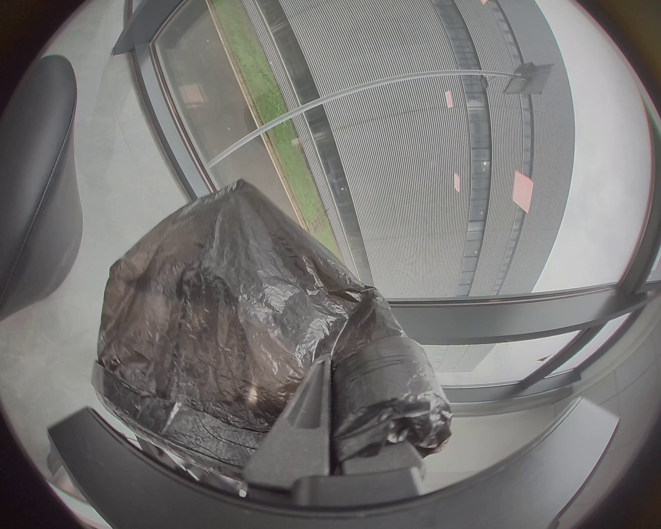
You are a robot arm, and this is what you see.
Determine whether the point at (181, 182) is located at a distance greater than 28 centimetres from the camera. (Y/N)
Y
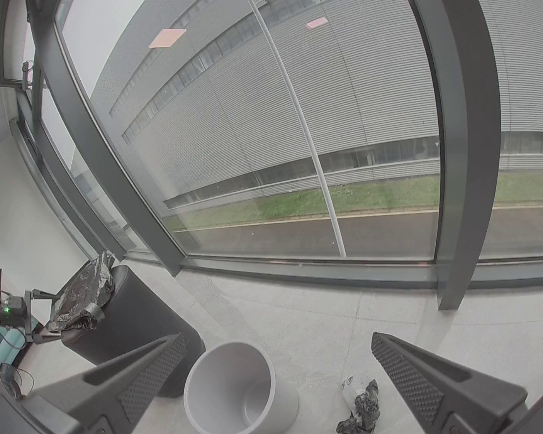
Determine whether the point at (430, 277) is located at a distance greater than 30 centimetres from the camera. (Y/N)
Y
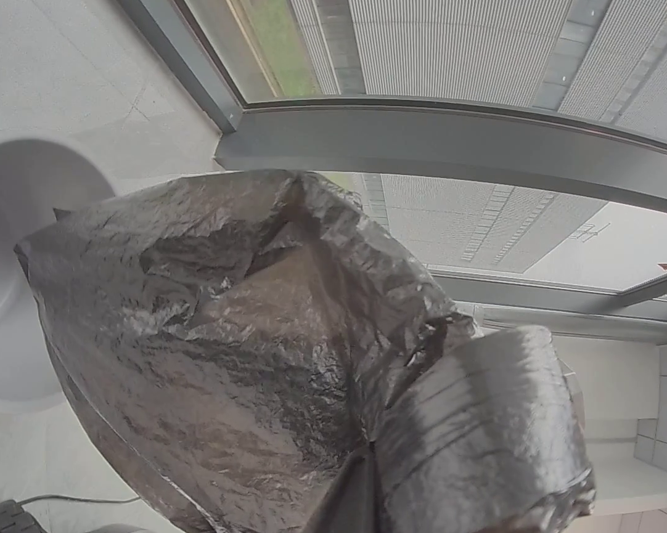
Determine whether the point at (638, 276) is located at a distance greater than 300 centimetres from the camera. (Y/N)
N
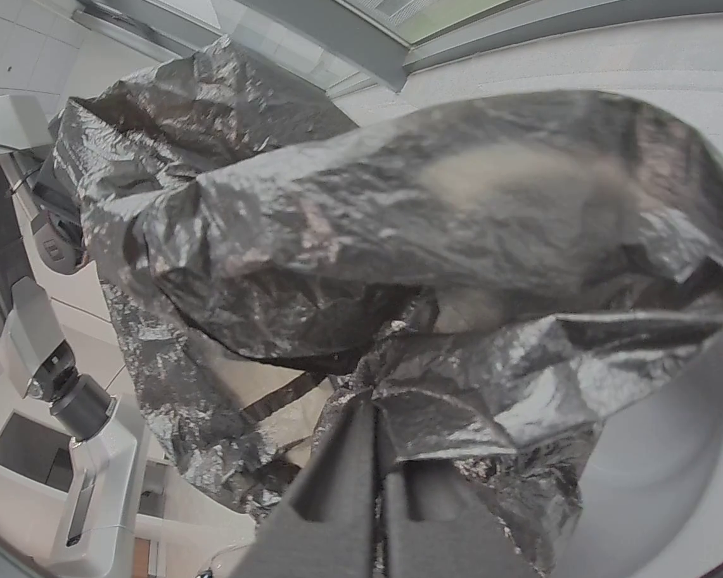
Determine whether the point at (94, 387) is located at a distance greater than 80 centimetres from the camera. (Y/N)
N
